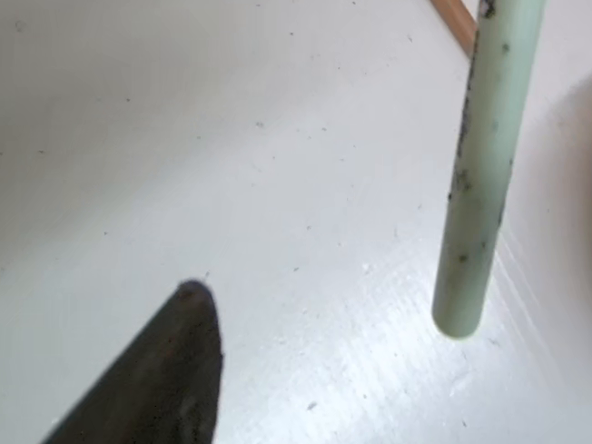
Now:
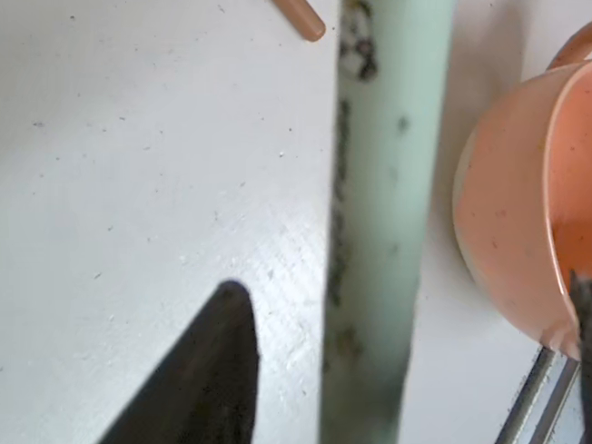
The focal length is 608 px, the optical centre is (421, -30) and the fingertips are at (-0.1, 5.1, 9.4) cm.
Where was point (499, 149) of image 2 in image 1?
out of view
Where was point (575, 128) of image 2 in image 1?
out of view
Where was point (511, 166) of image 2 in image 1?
out of view
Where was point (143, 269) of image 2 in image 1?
[332, 270]
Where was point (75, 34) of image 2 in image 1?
[293, 48]
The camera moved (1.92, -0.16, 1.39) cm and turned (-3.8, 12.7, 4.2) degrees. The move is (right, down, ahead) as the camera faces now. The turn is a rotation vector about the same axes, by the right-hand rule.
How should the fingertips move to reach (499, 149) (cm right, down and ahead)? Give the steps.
Same point in image 1: out of view, so can't triangulate
Depth by eye: about 25.4 cm
Right of the camera: about 3.3 cm
Down from the camera: about 7.0 cm
From the fingertips = (right, down, depth) - fingertips = (3.3, 7.0, 25.4) - (-0.1, 5.1, 9.4) = (3.4, 1.9, 16.0) cm
Is that point where the fingertips would close? no
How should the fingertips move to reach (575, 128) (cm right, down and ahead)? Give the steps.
Same point in image 1: out of view, so can't triangulate
Depth by eye: about 32.0 cm
Right of the camera: about 8.1 cm
Down from the camera: about 7.8 cm
From the fingertips = (right, down, depth) - fingertips = (8.1, 7.8, 32.0) - (-0.1, 5.1, 9.4) = (8.2, 2.7, 22.6) cm
Is that point where the fingertips would close? no
